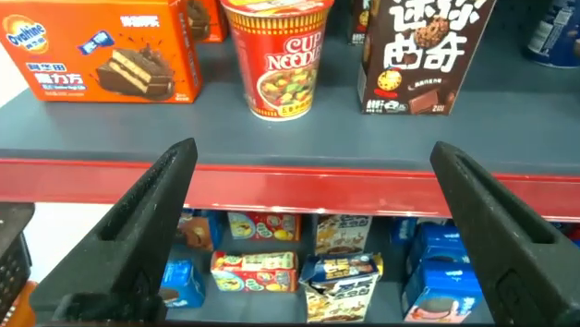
Would you say the spot at pixel (496, 81) is behind the spot at pixel (508, 299), depth-wise, from the camera's view? Answer yes or no.
Answer: Yes.
Q: distance between the spot at pixel (496, 81) and the spot at pixel (333, 149) in centimeters?
Answer: 24.8
How far does the camera sit from the spot at pixel (337, 250) in centimeters?
Answer: 62.8
Tell me the distance between the camera and the spot at pixel (267, 257). Give it in centimeters.
Answer: 55.5
What depth would a depth sensor at the camera report for the spot at pixel (333, 149) in centimeters?
Answer: 26.1
How far from the camera would you say the spot at pixel (40, 194) is in centimeters?
Answer: 24.3
Compute the depth of the spot at pixel (409, 286) in camera coordinates. Give it in centimeters.
Answer: 54.4
